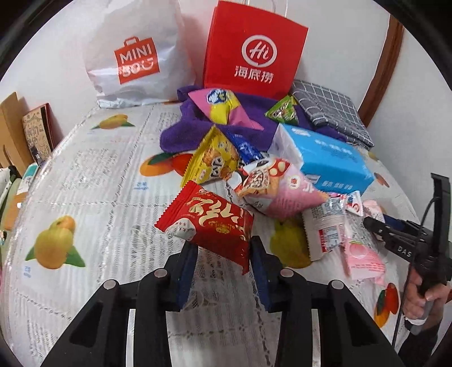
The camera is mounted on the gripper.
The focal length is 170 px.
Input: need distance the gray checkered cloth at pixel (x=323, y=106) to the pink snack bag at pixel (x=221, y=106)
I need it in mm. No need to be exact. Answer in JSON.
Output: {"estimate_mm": 365}
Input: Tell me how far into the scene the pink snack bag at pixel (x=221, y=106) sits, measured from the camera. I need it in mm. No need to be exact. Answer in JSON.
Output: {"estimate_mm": 239}
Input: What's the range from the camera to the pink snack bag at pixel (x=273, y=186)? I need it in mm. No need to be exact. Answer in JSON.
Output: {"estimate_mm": 142}
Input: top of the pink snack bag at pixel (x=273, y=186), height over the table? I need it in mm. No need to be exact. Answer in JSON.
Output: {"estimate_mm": 49}
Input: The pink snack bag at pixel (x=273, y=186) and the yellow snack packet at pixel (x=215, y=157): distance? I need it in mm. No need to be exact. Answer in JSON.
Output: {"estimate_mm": 65}
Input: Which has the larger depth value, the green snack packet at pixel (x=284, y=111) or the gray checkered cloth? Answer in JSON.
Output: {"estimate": "gray checkered cloth"}
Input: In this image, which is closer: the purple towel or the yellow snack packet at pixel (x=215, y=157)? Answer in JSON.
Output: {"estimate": "yellow snack packet"}
